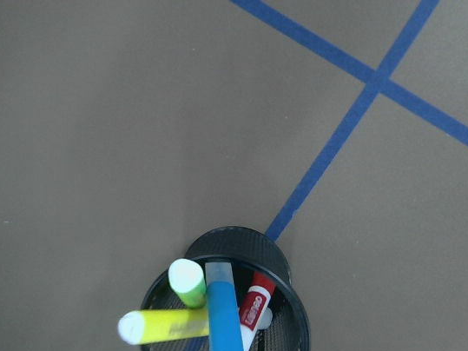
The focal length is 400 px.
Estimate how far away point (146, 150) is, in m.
0.293
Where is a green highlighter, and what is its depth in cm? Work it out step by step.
Pixel: (187, 282)
Opposite edges: (169, 283), (205, 283)
Apparent size = 205 - 169 = 36 px
True size ≈ 1.7 cm
Depth = focal length × true size / apparent size = 400 × 1.7 / 36 = 18.9 cm
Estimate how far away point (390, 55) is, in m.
0.259
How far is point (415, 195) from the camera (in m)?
0.269
